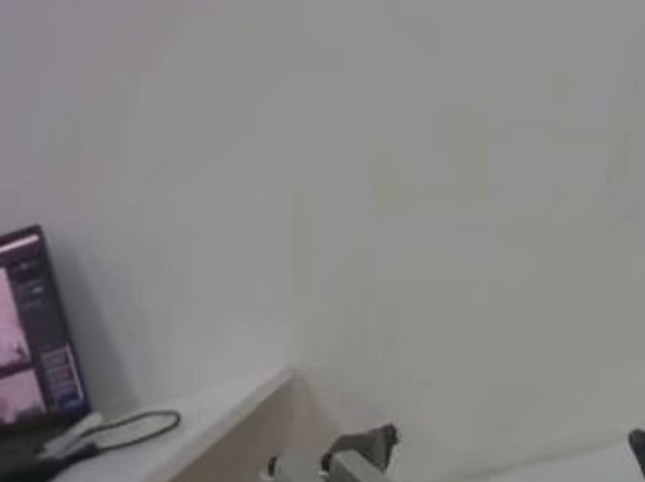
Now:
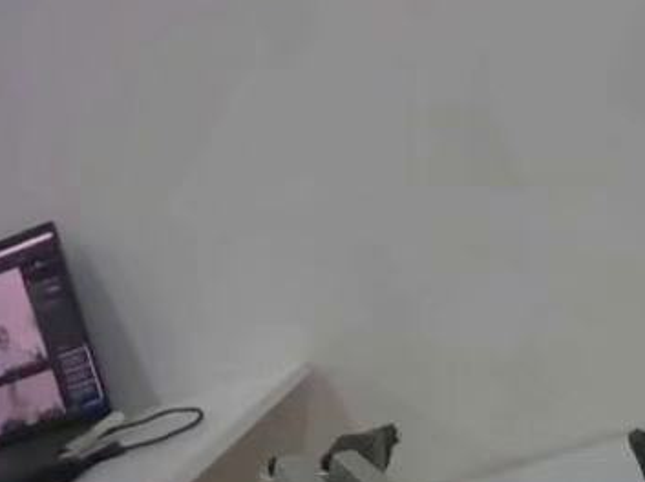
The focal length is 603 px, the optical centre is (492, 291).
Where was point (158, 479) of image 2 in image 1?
[133, 481]
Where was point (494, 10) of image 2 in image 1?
[479, 35]
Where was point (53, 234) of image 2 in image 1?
[40, 237]
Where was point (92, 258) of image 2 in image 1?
[78, 260]
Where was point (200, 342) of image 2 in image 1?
[181, 346]
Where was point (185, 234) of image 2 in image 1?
[171, 240]
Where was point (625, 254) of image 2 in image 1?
[599, 274]
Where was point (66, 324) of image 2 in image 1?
[49, 324]
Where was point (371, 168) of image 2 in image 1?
[356, 183]
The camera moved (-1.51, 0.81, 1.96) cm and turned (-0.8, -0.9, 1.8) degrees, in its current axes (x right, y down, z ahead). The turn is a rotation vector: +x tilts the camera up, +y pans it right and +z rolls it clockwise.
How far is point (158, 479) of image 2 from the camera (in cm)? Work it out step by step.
In image 1: (133, 481)
Lens distortion: small
With the camera's turn undone = (133, 481) rotated by (0.8, 0.9, -1.8) degrees = (153, 481)
Disparity in x = 153 - 158 = -5 px, too small to triangulate
Depth by eye: about 47.0 cm
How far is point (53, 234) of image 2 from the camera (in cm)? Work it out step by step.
In image 1: (40, 237)
Lens distortion: small
With the camera's turn undone = (40, 237) rotated by (0.8, 0.9, -1.8) degrees = (53, 243)
Disparity in y = 243 - 234 = 9 px, too small to triangulate
Depth by eye: about 71.0 cm
